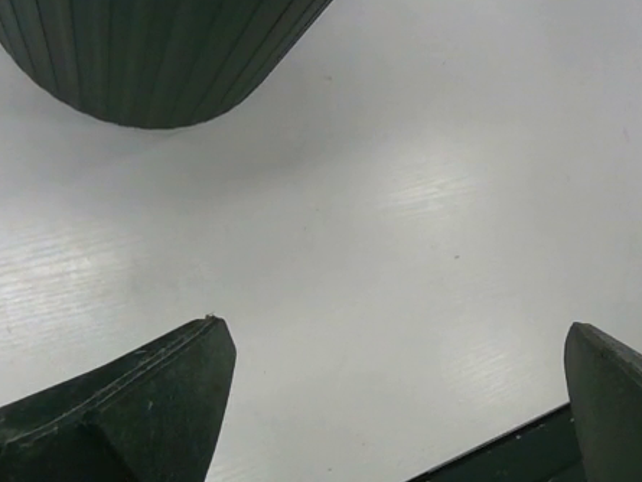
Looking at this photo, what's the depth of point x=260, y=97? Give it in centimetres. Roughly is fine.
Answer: 46 cm.
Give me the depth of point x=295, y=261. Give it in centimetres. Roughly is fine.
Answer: 44 cm.
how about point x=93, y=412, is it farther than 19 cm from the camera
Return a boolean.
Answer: False
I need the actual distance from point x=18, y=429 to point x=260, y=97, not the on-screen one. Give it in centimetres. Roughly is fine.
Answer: 39 cm.
